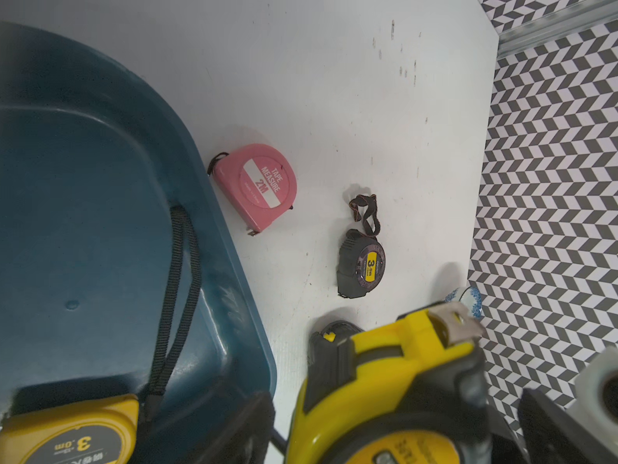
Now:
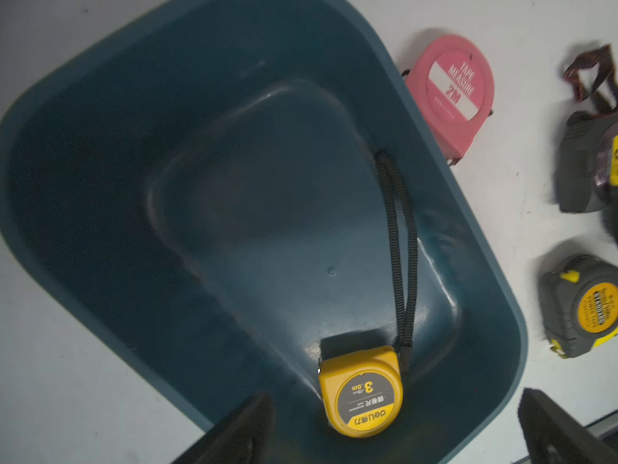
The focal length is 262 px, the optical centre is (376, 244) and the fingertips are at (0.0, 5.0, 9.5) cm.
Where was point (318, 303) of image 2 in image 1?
[35, 343]
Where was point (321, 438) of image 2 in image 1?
out of view
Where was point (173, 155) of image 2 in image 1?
out of view
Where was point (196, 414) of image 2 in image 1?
out of view
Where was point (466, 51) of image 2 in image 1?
[279, 162]
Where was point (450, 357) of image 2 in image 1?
[208, 403]
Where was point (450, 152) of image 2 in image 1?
[251, 225]
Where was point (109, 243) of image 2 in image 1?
out of view
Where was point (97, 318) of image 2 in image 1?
out of view
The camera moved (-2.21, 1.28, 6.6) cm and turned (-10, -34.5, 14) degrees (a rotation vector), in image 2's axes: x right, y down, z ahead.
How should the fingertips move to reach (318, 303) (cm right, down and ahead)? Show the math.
Same point in image 1: (35, 343)
Lens distortion: small
With the camera's turn undone = (35, 343) rotated by (10, 34.5, -14) degrees = (311, 303)
Disparity in x = 311 − 318 = -7 px, too small to triangulate
Estimated depth ≈ 19.3 cm
Right of the camera ≈ -4.3 cm
Down from the camera ≈ 4.1 cm
Offset = (right, down, depth) − fingertips = (-4.3, 4.1, 19.3) − (0.0, 5.0, 9.5) = (-4.3, -0.9, 9.8) cm
Would the fingertips close on that exact spot? no
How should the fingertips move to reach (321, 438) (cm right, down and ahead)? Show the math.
Same point in image 1: out of view, so can't triangulate
Estimated depth ≈ 18.7 cm
Right of the camera ≈ -4.0 cm
Down from the camera ≈ 13.0 cm
Offset = (right, down, depth) − fingertips = (-4.0, 13.0, 18.7) − (0.0, 5.0, 9.5) = (-4.0, 8.0, 9.2) cm
Would the fingertips close on that exact spot? no
